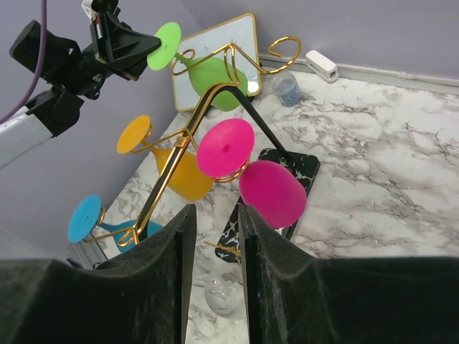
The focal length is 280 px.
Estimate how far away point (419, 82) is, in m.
0.55
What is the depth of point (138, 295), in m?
0.05
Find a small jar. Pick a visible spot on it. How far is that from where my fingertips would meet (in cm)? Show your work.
Where the fingertips would meet: pixel (217, 208), depth ~ 14.9 cm
Small jar: pixel (287, 87), depth ~ 65.5 cm
Ahead = object depth - fingertip depth = 65.5 - 14.9 = 50.6 cm
Right of the fingertips ~ 13.8 cm
Down from the fingertips ~ -21.7 cm
Total distance = sqrt(ahead**2 + right**2 + down**2) = sqrt(50.6**2 + 13.8**2 + (-21.7)**2) = 56.8 cm
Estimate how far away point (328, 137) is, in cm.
59.7
